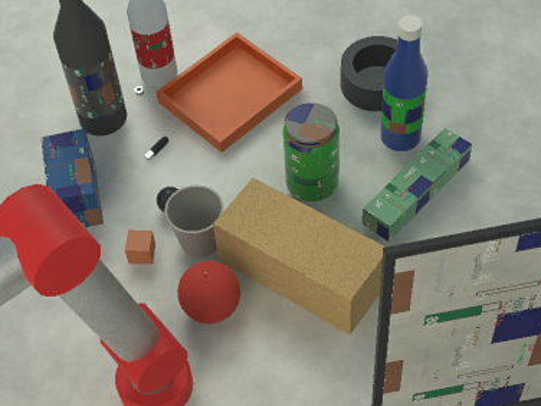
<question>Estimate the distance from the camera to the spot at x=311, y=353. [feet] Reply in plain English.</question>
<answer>The photo places the spot at x=311, y=353 at a depth of 4.4ft.</answer>
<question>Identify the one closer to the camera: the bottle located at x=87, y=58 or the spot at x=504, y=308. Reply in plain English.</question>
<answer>Checking the bottle located at x=87, y=58 against the spot at x=504, y=308, the one with less depth is the spot at x=504, y=308.</answer>
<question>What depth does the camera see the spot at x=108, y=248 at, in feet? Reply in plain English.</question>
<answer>The spot at x=108, y=248 lies at roughly 4.8ft from the camera.</answer>
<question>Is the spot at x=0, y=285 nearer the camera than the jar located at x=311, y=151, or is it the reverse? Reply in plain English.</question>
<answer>Measured from the camera, the closer of the spot at x=0, y=285 and the jar located at x=311, y=151 is the spot at x=0, y=285.</answer>
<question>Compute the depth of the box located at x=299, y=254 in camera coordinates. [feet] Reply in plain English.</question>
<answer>The box located at x=299, y=254 lies at roughly 4.4ft from the camera.</answer>
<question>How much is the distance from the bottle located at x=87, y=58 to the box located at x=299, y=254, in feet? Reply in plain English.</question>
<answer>Measured in 3D, the distance from the bottle located at x=87, y=58 to the box located at x=299, y=254 is 1.4ft.</answer>
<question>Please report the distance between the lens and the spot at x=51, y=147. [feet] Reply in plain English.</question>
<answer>In this image, the depth of the spot at x=51, y=147 is roughly 4.8ft.</answer>
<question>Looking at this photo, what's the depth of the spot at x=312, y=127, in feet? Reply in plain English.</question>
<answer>The camera is separated from the spot at x=312, y=127 by 4.6ft.</answer>
